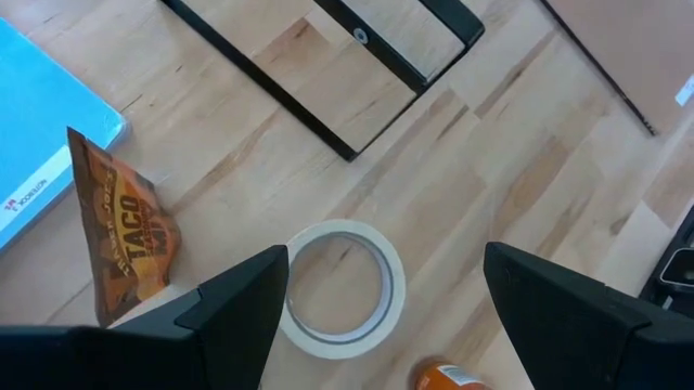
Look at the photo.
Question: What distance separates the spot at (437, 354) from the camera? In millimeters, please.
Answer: 286 mm.

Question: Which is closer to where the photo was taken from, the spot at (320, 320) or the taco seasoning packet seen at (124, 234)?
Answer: The taco seasoning packet seen at (124, 234).

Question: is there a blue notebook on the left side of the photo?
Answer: yes, there's a blue notebook at the left edge.

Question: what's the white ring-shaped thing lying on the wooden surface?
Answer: it looks like a roll of tape.

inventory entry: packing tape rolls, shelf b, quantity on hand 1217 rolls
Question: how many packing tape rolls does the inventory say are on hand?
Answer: 1217 rolls

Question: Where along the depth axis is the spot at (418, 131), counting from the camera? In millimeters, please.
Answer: 306 mm.

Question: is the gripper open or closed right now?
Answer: the gripper is open, with a wide gap between its fingers.

